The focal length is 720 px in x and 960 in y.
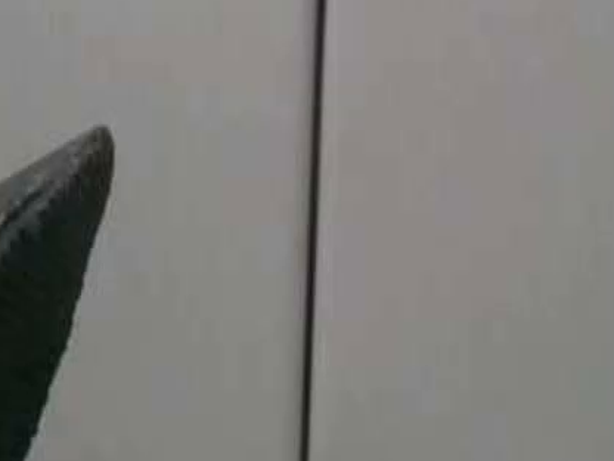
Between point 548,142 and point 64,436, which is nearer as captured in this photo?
point 548,142

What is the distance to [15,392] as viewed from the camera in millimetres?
95

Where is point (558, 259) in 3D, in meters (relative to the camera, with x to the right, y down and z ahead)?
(0.202, 0.017, 0.564)

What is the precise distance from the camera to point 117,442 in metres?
0.65

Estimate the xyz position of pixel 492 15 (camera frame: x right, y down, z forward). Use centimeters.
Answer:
(13.9, -12.1, 52.2)

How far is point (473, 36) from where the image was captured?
0.53 meters

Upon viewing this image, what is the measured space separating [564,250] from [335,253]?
0.18 meters

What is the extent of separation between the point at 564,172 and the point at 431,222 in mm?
108

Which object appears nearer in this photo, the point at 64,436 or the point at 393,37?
the point at 393,37

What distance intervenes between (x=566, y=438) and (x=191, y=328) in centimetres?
32.2

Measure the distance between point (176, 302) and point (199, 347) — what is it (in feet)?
0.12

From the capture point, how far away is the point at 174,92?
56.4 centimetres

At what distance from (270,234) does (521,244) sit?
0.660 ft

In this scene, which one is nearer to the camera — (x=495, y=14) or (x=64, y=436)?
(x=495, y=14)

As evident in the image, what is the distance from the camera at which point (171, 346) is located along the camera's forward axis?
0.62m

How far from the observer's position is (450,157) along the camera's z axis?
1.814ft

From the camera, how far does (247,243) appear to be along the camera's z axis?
1.933 ft

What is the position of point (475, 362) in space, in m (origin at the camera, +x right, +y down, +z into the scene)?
(0.141, 0.081, 0.594)

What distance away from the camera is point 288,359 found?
0.61 metres

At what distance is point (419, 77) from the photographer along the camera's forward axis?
1.772ft

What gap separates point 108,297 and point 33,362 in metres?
0.53
